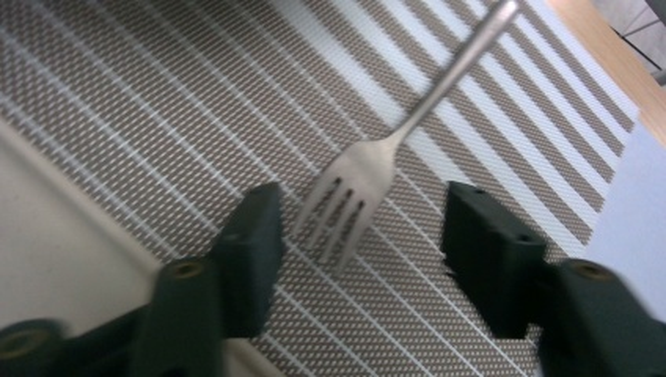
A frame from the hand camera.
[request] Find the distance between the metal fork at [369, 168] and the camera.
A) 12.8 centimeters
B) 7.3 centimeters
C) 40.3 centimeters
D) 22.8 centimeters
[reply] A
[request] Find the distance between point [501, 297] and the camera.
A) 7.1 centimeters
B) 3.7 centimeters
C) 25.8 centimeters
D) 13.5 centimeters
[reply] A
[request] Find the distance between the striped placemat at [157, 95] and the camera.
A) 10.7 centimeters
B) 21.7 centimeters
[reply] A
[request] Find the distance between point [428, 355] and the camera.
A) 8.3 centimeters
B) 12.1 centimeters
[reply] B
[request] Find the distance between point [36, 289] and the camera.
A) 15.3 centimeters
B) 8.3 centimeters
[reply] B
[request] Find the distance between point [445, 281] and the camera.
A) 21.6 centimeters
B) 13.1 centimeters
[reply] B
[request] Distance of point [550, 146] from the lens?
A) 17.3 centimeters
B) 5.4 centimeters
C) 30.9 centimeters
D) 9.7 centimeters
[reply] A
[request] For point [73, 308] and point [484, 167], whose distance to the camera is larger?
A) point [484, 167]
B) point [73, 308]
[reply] A
